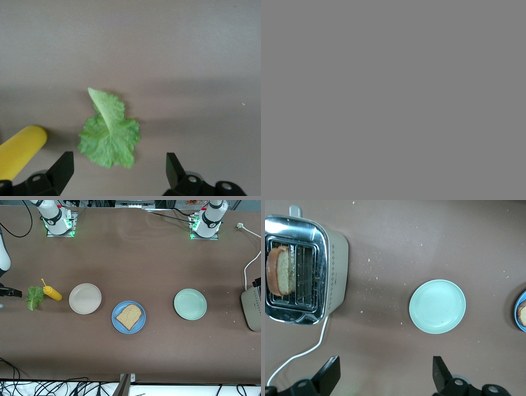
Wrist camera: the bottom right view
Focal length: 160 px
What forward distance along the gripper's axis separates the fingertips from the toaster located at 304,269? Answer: Approximately 0.224 m.
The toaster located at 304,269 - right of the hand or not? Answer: No.
